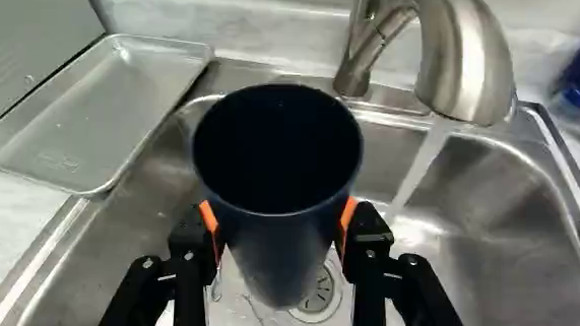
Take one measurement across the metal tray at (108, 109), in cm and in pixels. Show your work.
Actual size ≈ 32.5 cm
Endpoints: (25, 177), (190, 43)
Size in pixels = √((190 − 25)² + (177 − 43)²) = 213 px
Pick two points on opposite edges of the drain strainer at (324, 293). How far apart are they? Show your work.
Actual size ≈ 8.9 cm
Endpoints: (304, 321), (336, 277)
Size in pixels = √((336 − 304)² + (321 − 277)²) = 54 px
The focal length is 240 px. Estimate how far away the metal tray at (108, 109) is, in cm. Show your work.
Depth = focal length × actual size ÷ size in pixels = 240 × 32.5 ÷ 213 = 36.6 cm
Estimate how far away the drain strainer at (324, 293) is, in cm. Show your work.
Depth = focal length × actual size ÷ size in pixels = 240 × 8.9 ÷ 54 = 39.6 cm
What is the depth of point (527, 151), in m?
0.332
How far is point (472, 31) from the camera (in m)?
0.137
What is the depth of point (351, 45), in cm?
32.0
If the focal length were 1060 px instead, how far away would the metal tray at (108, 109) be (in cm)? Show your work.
Depth = focal length × actual size ÷ size in pixels = 1060 × 32.5 ÷ 213 = 161.7 cm
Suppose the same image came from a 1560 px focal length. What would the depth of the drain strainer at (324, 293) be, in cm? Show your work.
Depth = focal length × actual size ÷ size in pixels = 1560 × 8.9 ÷ 54 = 257.1 cm
